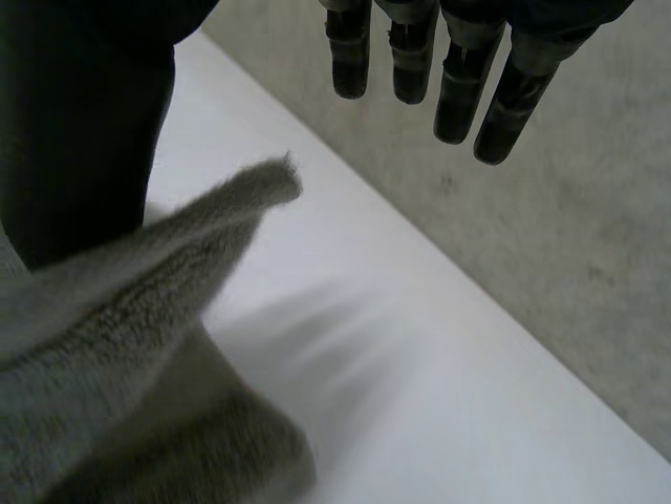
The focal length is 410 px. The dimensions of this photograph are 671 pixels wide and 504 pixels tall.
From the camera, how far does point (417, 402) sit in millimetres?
303

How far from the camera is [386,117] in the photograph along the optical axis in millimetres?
583

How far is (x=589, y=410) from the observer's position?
0.453 meters

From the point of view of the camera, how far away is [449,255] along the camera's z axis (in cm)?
56.4

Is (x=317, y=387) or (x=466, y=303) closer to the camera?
(x=317, y=387)

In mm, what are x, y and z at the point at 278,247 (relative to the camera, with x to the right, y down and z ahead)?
(-47, -1, 362)

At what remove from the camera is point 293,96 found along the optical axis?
2.174 feet

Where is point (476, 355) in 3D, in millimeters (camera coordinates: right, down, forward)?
(142, 105, 405)

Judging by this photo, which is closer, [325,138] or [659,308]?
[659,308]

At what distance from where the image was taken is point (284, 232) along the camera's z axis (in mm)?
385

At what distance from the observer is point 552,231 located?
0.491 meters

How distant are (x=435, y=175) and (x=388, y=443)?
38.8 cm

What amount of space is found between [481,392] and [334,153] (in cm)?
40.1

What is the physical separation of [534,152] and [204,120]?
386 mm

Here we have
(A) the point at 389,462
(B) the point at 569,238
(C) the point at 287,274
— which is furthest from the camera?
(B) the point at 569,238

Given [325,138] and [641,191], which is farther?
[325,138]

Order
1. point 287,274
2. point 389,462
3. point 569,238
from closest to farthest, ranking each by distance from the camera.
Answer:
point 389,462 < point 287,274 < point 569,238

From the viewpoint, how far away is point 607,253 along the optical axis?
0.464 metres

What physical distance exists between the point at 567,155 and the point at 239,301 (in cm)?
40.7

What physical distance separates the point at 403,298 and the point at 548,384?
0.628ft

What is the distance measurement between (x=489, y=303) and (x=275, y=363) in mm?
347

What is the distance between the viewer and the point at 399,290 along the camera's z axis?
42.3cm

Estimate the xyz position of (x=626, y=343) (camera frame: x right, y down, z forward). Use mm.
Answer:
(337, 109, 468)
